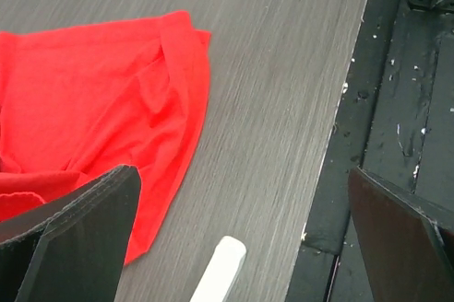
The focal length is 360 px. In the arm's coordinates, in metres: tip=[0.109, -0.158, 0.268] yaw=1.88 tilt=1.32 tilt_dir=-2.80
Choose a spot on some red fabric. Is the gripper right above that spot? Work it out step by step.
Red fabric: at (58, 106)
Spot straight below the gripper: (278, 250)
Error right in the picture ≈ -0.291 m
Error up in the picture ≈ 0.191 m
Picture right, in the arm's axes = (cos(yaw), sin(yaw)) = (cos(1.88), sin(1.88)) = (-0.304, 0.953)
Picture up, in the arm's axes = (-sin(yaw), cos(yaw)) = (-0.953, -0.304)
Move = error right × picture right + error up × picture up = -0.291 × (-0.304, 0.953) + 0.191 × (-0.953, -0.304) = (-0.094, -0.335) m
New position = tip + move = (0.109, -0.158) + (-0.094, -0.335) = (0.015, -0.493) m
Length of the move = √((-0.094)² + (-0.335)²) = 0.348 m
Lined up (within 0.02 m)? 0.348 ≥ 0.02, so no
